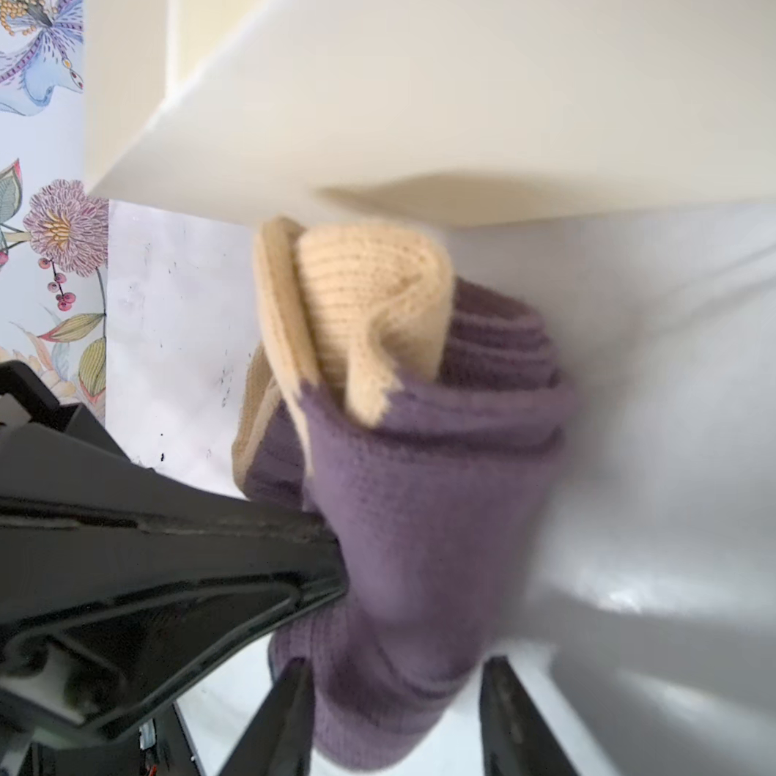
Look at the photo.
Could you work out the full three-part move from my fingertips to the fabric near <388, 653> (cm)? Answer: left 0.0; up 0.2; forward 0.5
